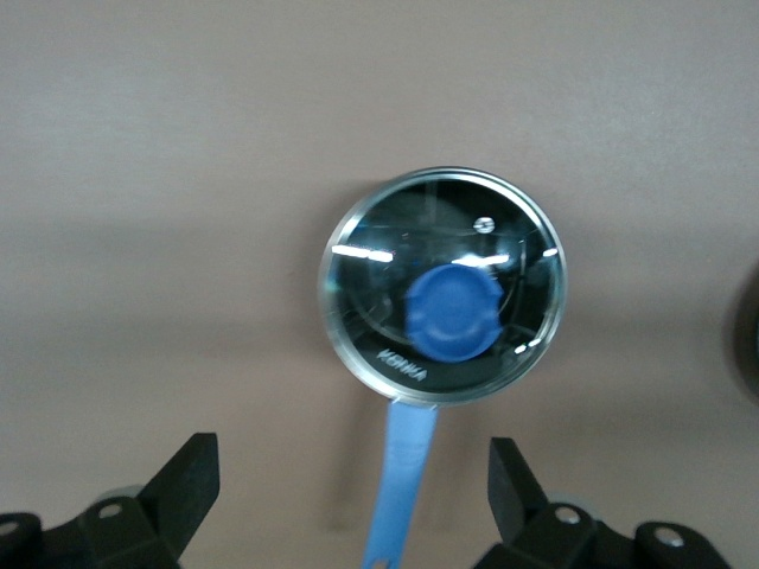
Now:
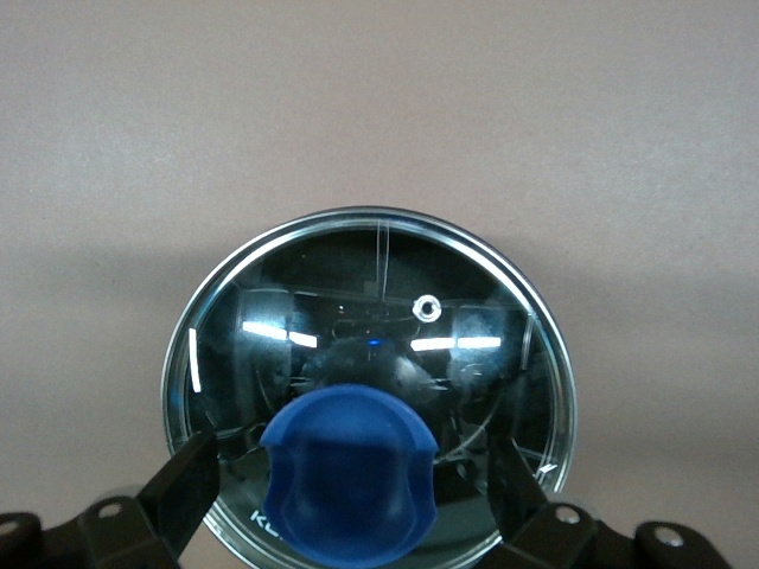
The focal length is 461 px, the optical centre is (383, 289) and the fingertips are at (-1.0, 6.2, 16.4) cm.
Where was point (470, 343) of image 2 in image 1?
[507, 245]
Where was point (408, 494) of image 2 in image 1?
[483, 321]
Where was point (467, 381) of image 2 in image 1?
[506, 267]
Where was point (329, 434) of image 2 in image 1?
[444, 290]
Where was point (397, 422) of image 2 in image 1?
[480, 282]
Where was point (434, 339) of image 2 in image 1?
[485, 245]
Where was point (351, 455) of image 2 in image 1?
[456, 301]
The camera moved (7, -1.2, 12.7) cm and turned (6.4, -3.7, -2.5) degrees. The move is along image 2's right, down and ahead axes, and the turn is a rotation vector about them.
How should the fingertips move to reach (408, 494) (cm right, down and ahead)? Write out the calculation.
Same point in image 1: (483, 321)
Lens distortion: small
With the camera's turn undone = (483, 321) rotated by (-6.4, 3.7, 2.5) degrees = (514, 379)
Shift in y = 379 - 494 = -115 px
Pixels from centre = 379 - 289 = 90 px
Depth = (focal length * move down - pixels from centre * move ahead) / shift = (461 * (-1.2) - 90 * 12.7) / (-115) = (-553.2 - 1143) / (-115) = -1696.2 / (-115) = 14.7 cm
Right of the camera = (x - centre x) * depth / focal length = (408 - 383) * 14.7 / 461 = 0.8 cm
Down from the camera = (y - centre y) * depth / focal length = (494 - 289) * 14.7 / 461 = 6.5 cm
Offset = (right, down, depth) - fingertips = (0.8, 6.5, 14.7) - (-1.0, 6.2, 16.4) = (1.8, 0.3, -1.7) cm
Between the fingers? yes
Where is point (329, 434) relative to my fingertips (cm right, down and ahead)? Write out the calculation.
Same point in image 1: (444, 290)
Lens distortion: small
With the camera's turn undone = (444, 290) rotated by (-6.4, 3.7, 2.5) degrees = (474, 345)
Shift in x = 474 - 329 = 145 px
Pixels from centre = 474 - 383 = 91 px
Depth = (focal length * move right - pixels from centre * move ahead) / shift = (461 * 7 - 91 * 12.7) / 145 = (3227 - 1155.7) / 145 = 2071.3 / 145 = 14.3 cm
Right of the camera = (x - centre x) * depth / focal length = (329 - 383) * 14.3 / 461 = -1.7 cm
Down from the camera = (y - centre y) * depth / focal length = (434 - 289) * 14.3 / 461 = 4.5 cm
Offset = (right, down, depth) - fingertips = (-1.7, 4.5, 14.3) - (-1.0, 6.2, 16.4) = (-0.7, -1.7, -2.1) cm
Between the fingers? no
